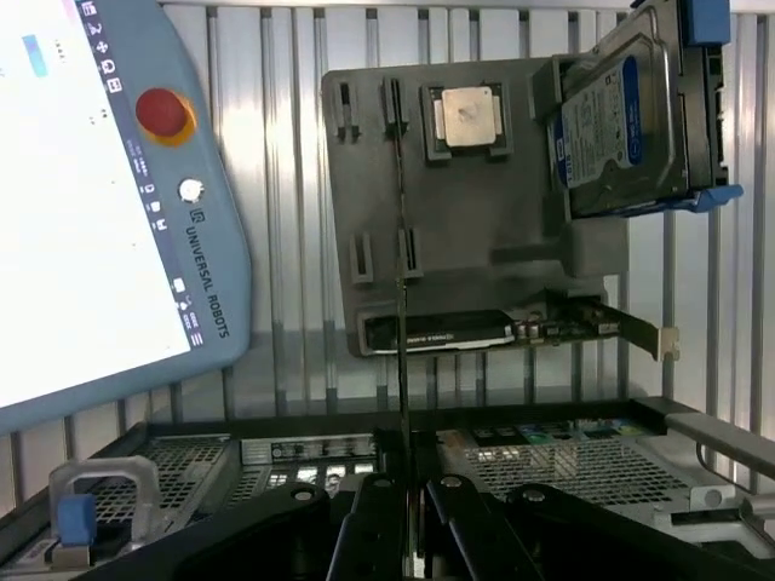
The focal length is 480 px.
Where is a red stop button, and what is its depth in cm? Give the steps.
Pixel: (160, 111)
Opposite edges: (136, 113), (187, 113)
Apparent size = 187 - 136 = 51 px
Actual size: about 3.1 cm
Depth = focal length * actual size / apparent size = 480 * 3.1 / 51 = 29.2 cm
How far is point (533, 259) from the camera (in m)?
0.35
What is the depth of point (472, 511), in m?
0.09
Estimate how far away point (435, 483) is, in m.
0.10
